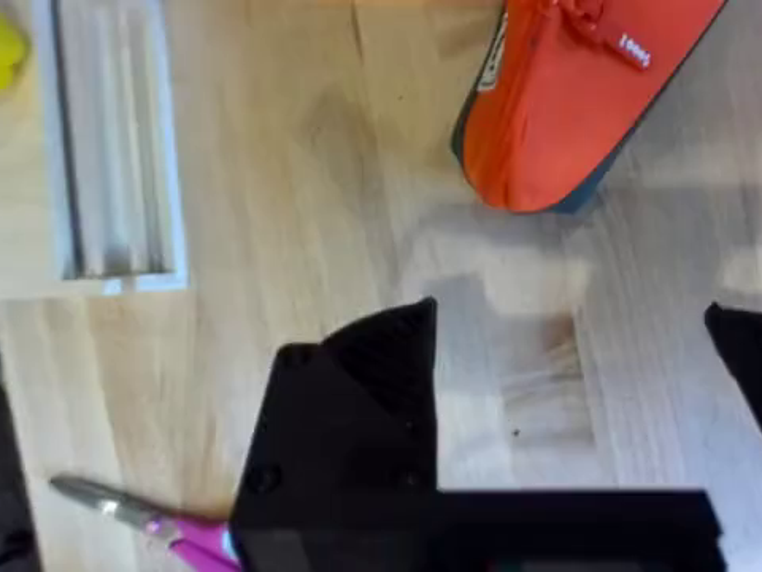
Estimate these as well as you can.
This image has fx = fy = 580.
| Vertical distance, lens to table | 31 centimetres |
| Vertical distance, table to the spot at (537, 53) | 8 centimetres |
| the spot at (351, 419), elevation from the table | 23 centimetres |
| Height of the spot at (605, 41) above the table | 7 centimetres |
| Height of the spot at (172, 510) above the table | 0 centimetres |
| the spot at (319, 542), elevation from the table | 25 centimetres |
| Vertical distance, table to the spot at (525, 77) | 8 centimetres |
